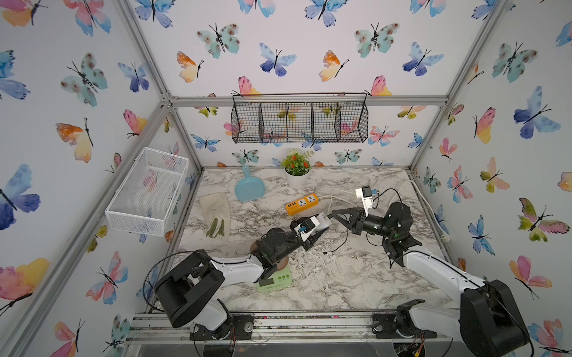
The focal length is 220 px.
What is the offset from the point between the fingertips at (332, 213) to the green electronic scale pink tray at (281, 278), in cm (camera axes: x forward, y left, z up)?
10.4, 17.0, -25.6
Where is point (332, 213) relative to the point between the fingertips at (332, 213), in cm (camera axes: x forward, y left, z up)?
-0.4, -0.1, 0.0
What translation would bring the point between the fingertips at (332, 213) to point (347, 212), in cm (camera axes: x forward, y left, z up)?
-2.7, -4.5, 0.5
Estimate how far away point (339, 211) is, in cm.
72.2
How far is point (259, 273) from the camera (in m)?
0.616
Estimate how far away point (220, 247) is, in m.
0.939
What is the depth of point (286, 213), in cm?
104.3
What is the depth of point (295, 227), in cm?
71.5
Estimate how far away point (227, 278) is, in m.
0.500
